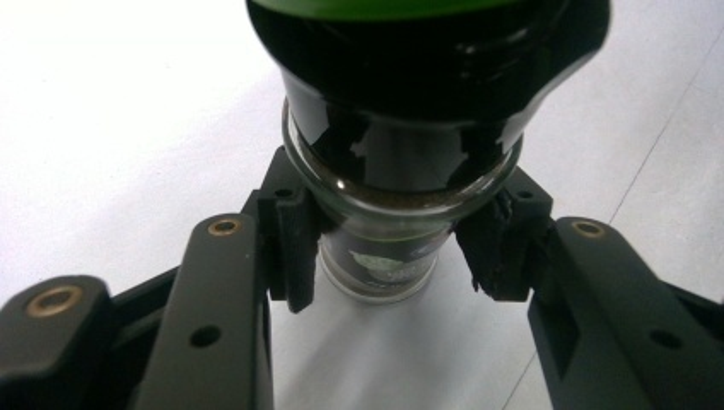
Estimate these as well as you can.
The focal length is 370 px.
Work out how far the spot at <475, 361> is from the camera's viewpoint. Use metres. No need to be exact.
roughly 0.12 metres
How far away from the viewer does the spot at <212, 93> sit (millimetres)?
roughly 164 millimetres
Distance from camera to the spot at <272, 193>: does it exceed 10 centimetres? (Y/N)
N
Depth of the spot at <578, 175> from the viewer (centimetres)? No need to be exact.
roughly 15 centimetres
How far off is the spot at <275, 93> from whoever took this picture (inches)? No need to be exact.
roughly 6 inches
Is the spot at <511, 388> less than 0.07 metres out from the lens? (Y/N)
N
